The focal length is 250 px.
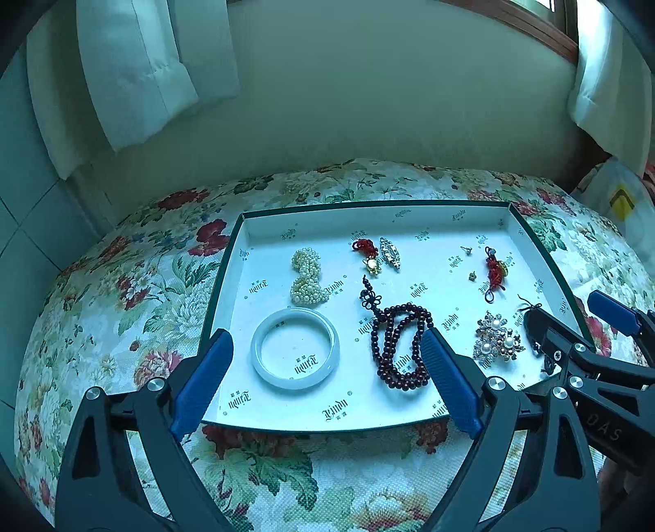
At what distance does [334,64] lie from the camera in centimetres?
33.1

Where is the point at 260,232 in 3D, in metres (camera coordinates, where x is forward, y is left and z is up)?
(0.275, 0.074, 0.036)

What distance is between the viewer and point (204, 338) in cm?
16.4

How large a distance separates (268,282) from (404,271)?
13.1 centimetres

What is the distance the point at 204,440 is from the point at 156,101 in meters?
0.351

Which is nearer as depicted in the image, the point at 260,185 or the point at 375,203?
the point at 375,203

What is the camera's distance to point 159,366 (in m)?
0.179

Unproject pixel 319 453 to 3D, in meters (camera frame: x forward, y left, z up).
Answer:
(0.136, 0.005, -0.128)

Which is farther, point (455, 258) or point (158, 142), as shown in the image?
point (158, 142)

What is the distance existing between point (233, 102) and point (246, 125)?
0.052 metres

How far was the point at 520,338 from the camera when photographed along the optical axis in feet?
0.563

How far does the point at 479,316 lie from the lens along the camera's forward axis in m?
0.194

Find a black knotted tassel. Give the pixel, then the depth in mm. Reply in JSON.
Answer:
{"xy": [370, 298], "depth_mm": 200}

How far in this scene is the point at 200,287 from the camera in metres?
0.241

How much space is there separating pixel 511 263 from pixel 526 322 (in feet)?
0.266

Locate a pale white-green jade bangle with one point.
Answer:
[295, 348]

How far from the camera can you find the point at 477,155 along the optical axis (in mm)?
459

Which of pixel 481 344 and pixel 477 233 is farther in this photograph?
pixel 477 233

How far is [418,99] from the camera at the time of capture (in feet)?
1.244
